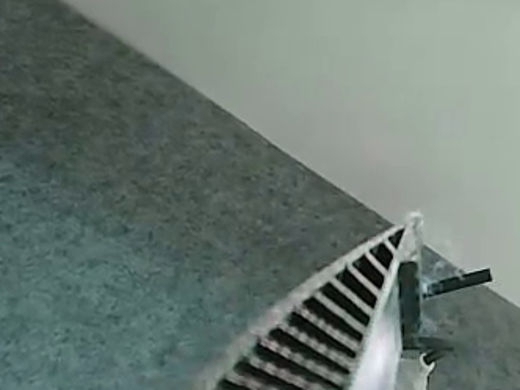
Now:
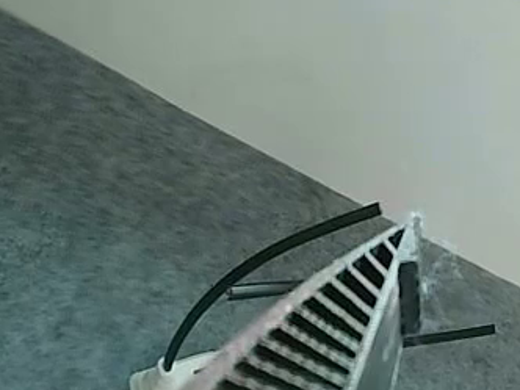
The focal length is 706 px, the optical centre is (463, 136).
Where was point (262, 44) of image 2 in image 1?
[368, 96]
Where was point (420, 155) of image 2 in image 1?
[507, 214]
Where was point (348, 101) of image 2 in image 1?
[443, 156]
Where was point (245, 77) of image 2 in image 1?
[346, 125]
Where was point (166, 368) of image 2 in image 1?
out of view
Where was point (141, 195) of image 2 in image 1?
[242, 230]
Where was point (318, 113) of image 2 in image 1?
[412, 165]
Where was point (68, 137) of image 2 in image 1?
[180, 170]
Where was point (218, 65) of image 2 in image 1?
[323, 112]
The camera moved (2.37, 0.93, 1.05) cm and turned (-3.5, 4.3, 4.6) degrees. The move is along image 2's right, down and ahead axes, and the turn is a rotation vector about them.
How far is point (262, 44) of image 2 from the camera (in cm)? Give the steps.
Match in image 1: (368, 96)
Lens distortion: small
Corrected for the turn = (368, 96) rotated by (3.5, -4.3, -4.6) degrees = (308, 62)
Shift in x = 308 − 262 = 46 px
Pixels from centre = 308 − 463 = -155 px
Depth = (focal length × move right − pixels from centre × move ahead) ÷ shift = (706 × 2.37 − (-155) × 1.05) ÷ 46 = (1673.22 − (-162.75)) ÷ 46 = 1835.97 ÷ 46 = 39.9 cm
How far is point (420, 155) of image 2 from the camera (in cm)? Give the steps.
Match in image 1: (507, 214)
Lens distortion: small
Corrected for the turn = (507, 214) rotated by (3.5, -4.3, -4.6) degrees = (458, 169)
Shift in x = 458 − 420 = 38 px
Pixels from centre = 458 − 463 = -5 px
Depth = (focal length × move right − pixels from centre × move ahead) ÷ shift = (706 × 2.37 − (-5) × 1.05) ÷ 38 = (1673.22 − (-5.25)) ÷ 38 = 1678.47 ÷ 38 = 44.2 cm
